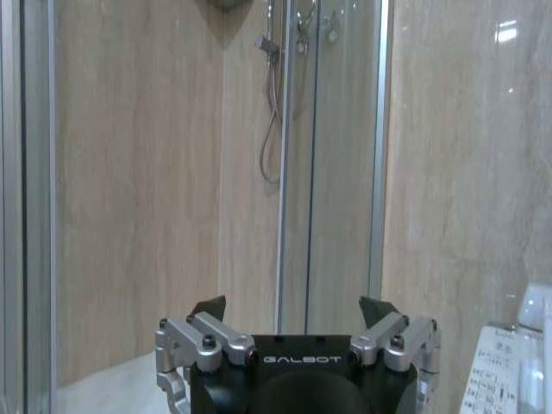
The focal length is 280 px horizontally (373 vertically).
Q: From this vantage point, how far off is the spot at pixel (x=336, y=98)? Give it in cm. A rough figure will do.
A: about 105 centimetres
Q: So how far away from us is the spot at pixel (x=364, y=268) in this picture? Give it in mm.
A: about 949 millimetres
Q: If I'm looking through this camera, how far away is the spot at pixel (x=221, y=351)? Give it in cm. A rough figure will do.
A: about 13 centimetres
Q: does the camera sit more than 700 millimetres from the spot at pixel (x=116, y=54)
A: yep
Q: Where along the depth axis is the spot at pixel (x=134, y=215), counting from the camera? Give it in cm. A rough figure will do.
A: about 117 centimetres
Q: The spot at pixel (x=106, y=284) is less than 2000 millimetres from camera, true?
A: yep
